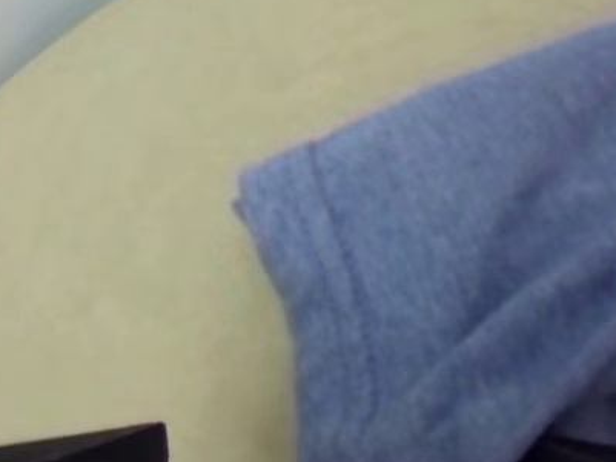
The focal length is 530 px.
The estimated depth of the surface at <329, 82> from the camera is 17.8cm.
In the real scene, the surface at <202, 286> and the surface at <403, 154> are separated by 7.5cm, point to point.
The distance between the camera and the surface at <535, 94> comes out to 12.2cm.
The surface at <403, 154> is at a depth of 13.0cm.
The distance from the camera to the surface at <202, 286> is 16.4cm.
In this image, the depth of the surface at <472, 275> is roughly 11.1cm.
